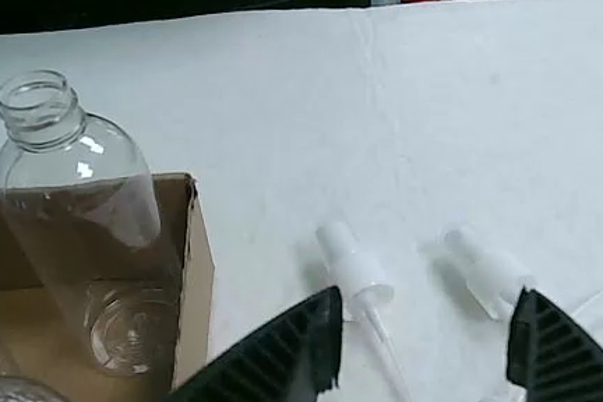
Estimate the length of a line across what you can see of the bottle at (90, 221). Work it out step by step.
Physical span ≈ 4.3 cm
Opposite edges: (26, 254), (152, 191)
Span in pixels = √((152 − 26)² + (254 − 191)²) = 141 px
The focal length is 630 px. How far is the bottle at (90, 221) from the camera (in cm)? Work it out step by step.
Depth = focal length × physical span / span in pixels = 630 × 4.3 / 141 = 19.2 cm
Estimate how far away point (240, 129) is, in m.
0.35
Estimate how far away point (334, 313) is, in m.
0.13
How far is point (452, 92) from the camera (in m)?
0.38
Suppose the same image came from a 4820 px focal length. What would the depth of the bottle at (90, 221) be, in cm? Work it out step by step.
Depth = focal length × physical span / span in pixels = 4820 × 4.3 / 141 = 147.0 cm
